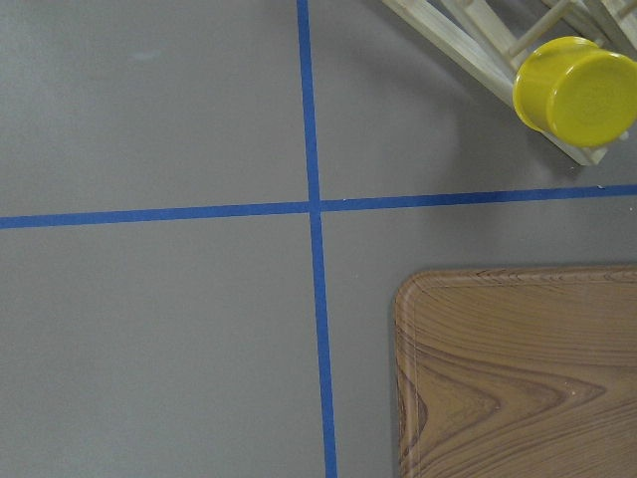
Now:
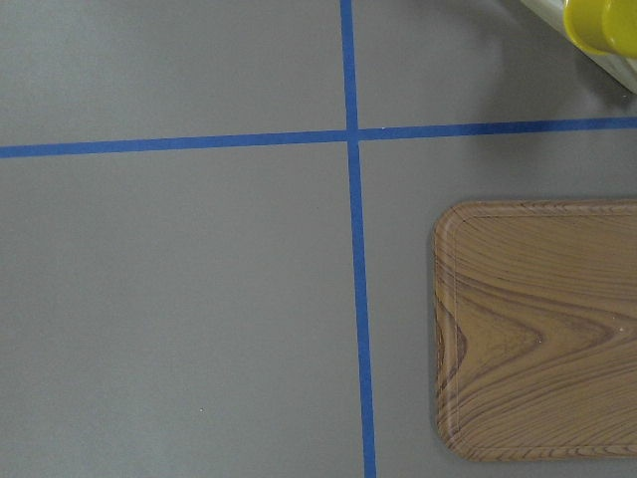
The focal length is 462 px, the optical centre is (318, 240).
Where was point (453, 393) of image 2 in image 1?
[415, 461]
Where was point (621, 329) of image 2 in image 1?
[573, 392]
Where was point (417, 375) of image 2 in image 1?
[380, 442]
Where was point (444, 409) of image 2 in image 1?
[407, 476]
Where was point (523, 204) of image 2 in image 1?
[478, 274]
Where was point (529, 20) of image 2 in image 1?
[482, 95]
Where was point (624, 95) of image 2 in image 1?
[572, 166]
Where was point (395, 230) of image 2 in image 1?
[357, 299]
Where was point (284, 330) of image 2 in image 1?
[248, 401]
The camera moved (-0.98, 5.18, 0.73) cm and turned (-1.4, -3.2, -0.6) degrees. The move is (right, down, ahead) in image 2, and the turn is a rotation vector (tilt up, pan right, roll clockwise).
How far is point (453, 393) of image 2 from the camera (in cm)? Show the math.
Match in image 1: (415, 461)
Lens distortion: small
With the camera's turn undone = (415, 461) rotated by (1.4, 3.2, 0.6) degrees = (439, 451)
Shift in y = 451 - 393 = 58 px
Pixels from centre = 451 - 240 = 211 px
Depth = (focal length × move down - pixels from centre × move ahead) / shift = (462 × 5.18 - 211 × 0.73) / 58 = (2393.16 - 154.03) / 58 = 2239.13 / 58 = 38.6 cm
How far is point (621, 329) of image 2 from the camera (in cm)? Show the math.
Match in image 1: (573, 392)
Lens distortion: small
With the camera's turn undone = (573, 392) rotated by (1.4, 3.2, 0.6) degrees = (604, 387)
Shift in y = 387 - 329 = 58 px
Pixels from centre = 387 - 240 = 147 px
Depth = (focal length × move down - pixels from centre × move ahead) / shift = (462 × 5.18 - 147 × 0.73) / 58 = (2393.16 - 107.31) / 58 = 2285.85 / 58 = 39.4 cm
